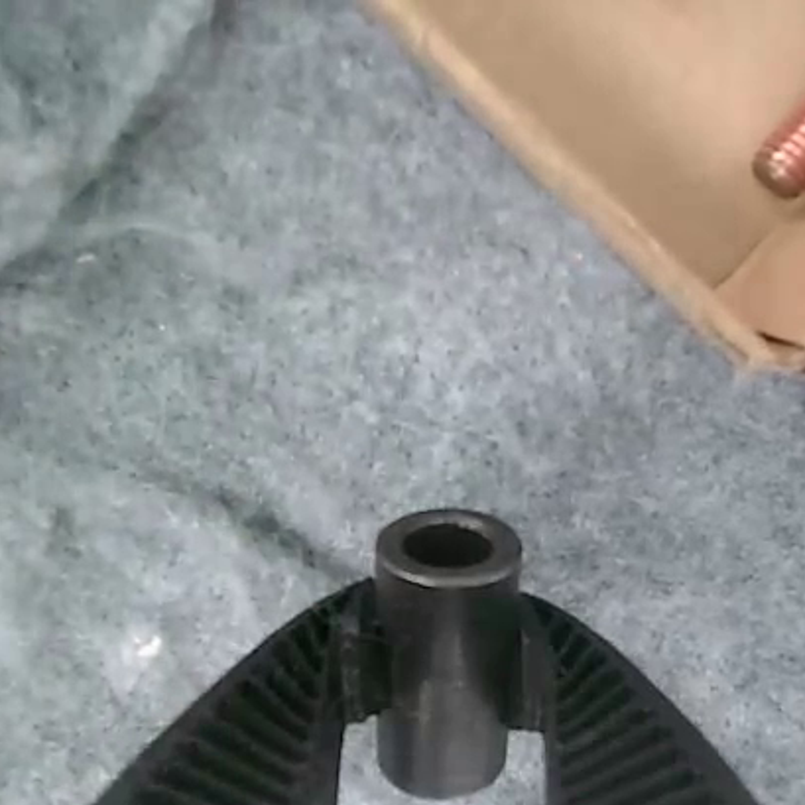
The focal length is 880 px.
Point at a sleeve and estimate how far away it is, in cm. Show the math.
Position in the image: (445, 680)
Edge pixels: (436, 511), (455, 796)
Span in the image = sqrt((455 - 436)**2 + (796 - 511)**2) = 286 px
True span ~ 3.9 cm
Depth = focal length * true span / span in the image = 880 * 3.9 / 286 = 12.0 cm
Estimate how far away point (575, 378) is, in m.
0.146
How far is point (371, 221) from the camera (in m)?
0.141
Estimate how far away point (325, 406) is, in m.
0.145
